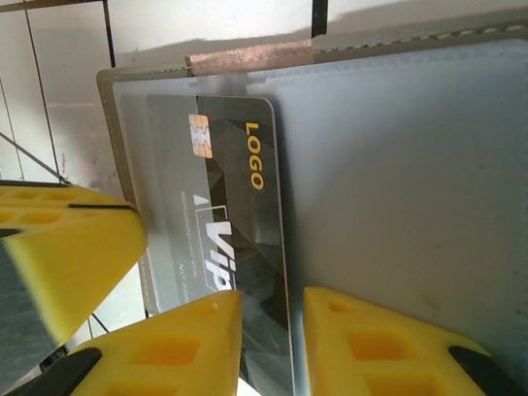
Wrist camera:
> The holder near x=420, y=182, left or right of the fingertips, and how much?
right by 2.4 centimetres
